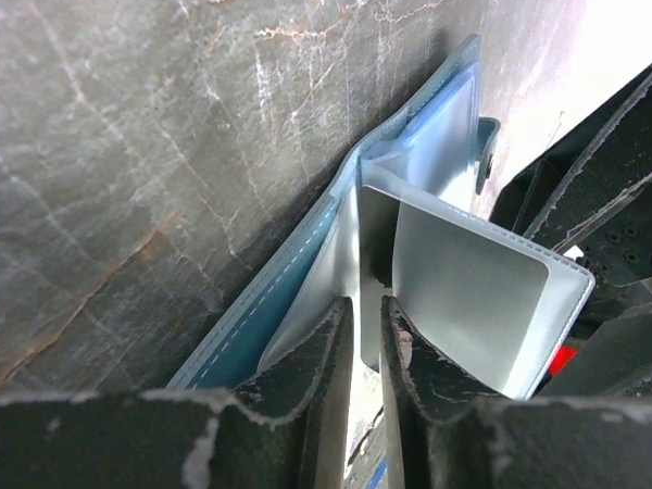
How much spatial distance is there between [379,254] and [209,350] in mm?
53

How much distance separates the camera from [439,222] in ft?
0.37

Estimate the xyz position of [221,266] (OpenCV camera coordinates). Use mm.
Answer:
(-21, 5, 97)

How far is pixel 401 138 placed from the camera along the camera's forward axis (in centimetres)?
13.3

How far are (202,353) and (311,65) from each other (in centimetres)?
6.4

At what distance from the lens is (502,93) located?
0.848ft

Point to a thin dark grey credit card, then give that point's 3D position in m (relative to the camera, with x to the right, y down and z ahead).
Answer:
(376, 241), at (0.014, -0.001, 0.129)

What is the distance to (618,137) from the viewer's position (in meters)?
0.12

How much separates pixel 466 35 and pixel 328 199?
10.3 cm

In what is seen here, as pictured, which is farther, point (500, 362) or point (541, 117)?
point (541, 117)

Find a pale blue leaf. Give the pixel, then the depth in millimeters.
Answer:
(467, 280), 114 millimeters

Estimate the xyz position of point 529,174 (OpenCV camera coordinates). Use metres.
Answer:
(0.077, -0.027, 0.172)

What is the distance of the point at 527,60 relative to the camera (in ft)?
0.94

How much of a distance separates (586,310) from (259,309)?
1.047 feet

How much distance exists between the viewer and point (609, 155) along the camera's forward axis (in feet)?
0.40

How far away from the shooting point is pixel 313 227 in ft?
0.38

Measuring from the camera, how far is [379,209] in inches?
4.87

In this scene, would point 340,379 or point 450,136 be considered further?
point 450,136

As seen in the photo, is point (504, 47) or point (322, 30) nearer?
point (322, 30)
